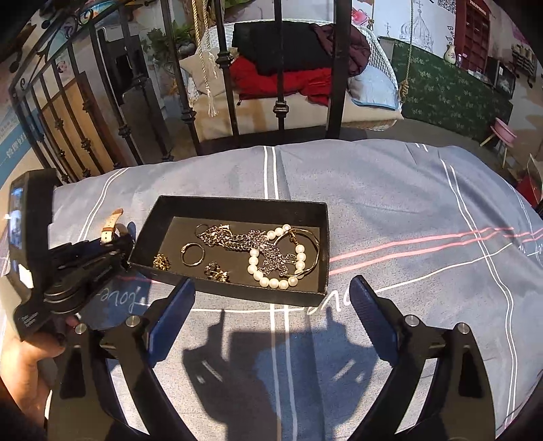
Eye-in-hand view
**Question:** From the camera, how far is pixel x=167, y=236?
A) 0.072m
B) 0.132m
C) 0.240m
**Answer:** C) 0.240m

**Question:** What's the z-distance of the watch at x=110, y=227 from the camera?
A) 0.192m
B) 0.089m
C) 0.418m
D) 0.041m
**Answer:** A) 0.192m

**Question:** At what distance from the camera does the box at x=238, y=204 appear?
A) 0.137m
B) 0.085m
C) 0.053m
D) 0.219m
**Answer:** D) 0.219m

**Question:** How far from the camera would you say pixel x=308, y=168 is?
A) 0.282m
B) 0.146m
**Answer:** A) 0.282m

**Question:** Please tell me the depth of pixel x=245, y=362 as seen from the camera.
A) 0.299m
B) 0.152m
C) 0.589m
D) 0.077m
**Answer:** B) 0.152m

**Question:** Say how much deeper pixel x=332, y=117 sits than pixel x=352, y=178.
A) 0.047m
B) 0.270m
C) 0.085m
D) 0.151m
**Answer:** D) 0.151m

**Question:** I need to know which of pixel x=379, y=68 and pixel x=404, y=184 is farther from the camera.
A) pixel x=404, y=184
B) pixel x=379, y=68
**Answer:** B) pixel x=379, y=68

